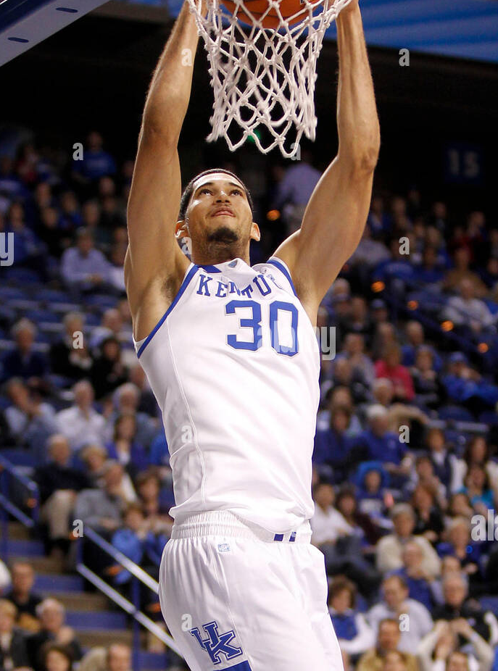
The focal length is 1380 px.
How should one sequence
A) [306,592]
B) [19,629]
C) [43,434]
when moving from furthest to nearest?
[43,434]
[19,629]
[306,592]

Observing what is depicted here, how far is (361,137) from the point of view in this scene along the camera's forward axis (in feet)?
12.5

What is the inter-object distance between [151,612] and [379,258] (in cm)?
462

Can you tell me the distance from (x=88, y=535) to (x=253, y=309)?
5.03 metres

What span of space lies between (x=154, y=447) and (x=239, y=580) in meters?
5.62

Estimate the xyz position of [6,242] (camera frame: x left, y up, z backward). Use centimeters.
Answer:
(181, 69, -1039)

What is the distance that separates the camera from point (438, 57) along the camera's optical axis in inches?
497

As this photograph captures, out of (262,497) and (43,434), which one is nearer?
(262,497)

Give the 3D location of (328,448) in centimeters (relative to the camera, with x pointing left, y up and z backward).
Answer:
(-54, -78, -945)

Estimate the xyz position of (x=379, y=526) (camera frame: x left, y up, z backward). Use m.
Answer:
(-0.86, -1.25, -9.01)

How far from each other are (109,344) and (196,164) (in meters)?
4.00

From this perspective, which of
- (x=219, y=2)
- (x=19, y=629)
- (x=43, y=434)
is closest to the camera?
(x=219, y=2)

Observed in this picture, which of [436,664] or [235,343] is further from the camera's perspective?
[436,664]

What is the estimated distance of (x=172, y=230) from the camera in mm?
3606

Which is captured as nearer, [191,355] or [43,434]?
[191,355]

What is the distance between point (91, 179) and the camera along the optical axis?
1144 cm

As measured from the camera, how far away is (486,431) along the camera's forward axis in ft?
34.6

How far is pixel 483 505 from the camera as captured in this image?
954 cm

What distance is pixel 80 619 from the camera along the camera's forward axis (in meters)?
8.45

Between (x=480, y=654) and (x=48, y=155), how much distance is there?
5.98 meters

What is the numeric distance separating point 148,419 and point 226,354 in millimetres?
5602

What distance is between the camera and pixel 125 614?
8.60 m

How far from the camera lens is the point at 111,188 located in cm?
1120
